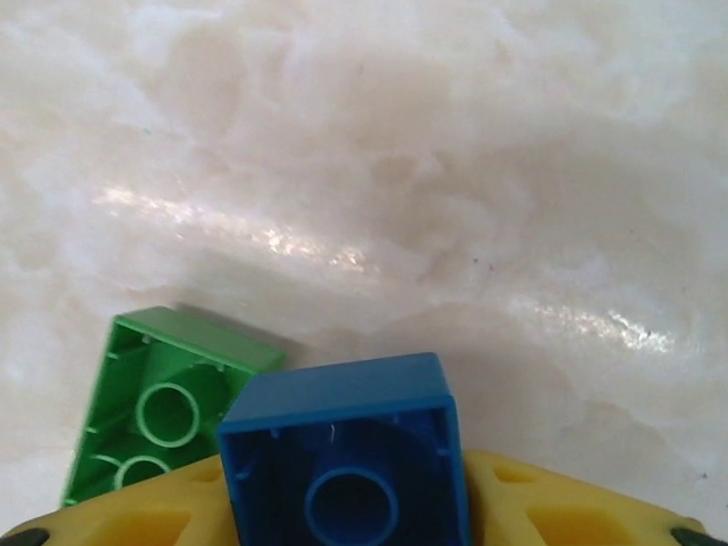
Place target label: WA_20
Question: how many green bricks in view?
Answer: Just one

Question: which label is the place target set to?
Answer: The place target is set to WA_20.

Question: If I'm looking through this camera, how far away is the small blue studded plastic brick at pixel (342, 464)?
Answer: 7.2 cm

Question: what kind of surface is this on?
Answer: Pale, shiny marble-look surface

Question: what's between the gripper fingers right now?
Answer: A blue plastic brick with its hollow underside showing.

